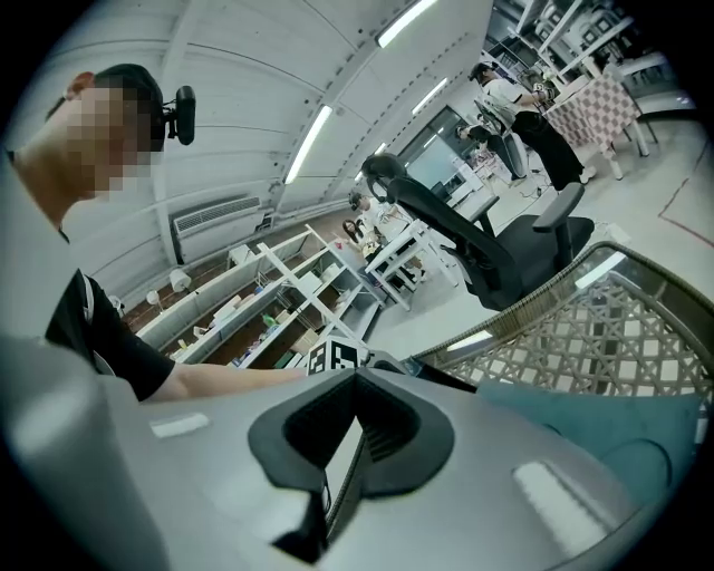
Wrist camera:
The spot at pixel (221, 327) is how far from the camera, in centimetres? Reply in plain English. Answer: From the lens, the spot at pixel (221, 327) is about 129.6 cm away.
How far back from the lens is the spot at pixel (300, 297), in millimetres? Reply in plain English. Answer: The spot at pixel (300, 297) lies at roughly 2437 mm from the camera.
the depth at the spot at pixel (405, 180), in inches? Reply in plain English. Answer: The range from the camera to the spot at pixel (405, 180) is 16.4 in.
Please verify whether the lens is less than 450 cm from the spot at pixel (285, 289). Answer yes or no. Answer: Yes
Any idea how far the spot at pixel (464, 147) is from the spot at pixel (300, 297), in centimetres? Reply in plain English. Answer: A string stretched from the spot at pixel (464, 147) to the spot at pixel (300, 297) would measure 552.0 cm.
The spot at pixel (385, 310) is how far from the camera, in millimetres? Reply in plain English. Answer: From the viewpoint of this photo, the spot at pixel (385, 310) is 2769 mm away.
